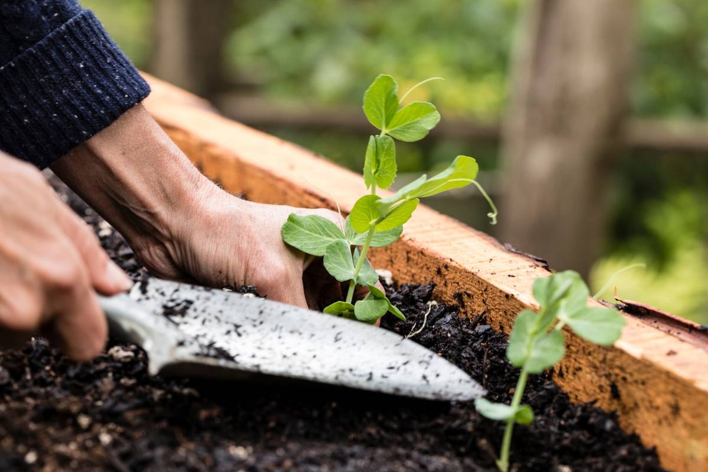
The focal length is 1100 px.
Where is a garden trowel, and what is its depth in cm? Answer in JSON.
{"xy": [275, 344], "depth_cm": 53.5}
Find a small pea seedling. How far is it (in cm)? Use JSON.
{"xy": [374, 208], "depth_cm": 55.7}
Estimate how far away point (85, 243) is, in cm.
48.4
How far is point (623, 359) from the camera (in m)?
0.52
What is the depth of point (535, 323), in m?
0.50
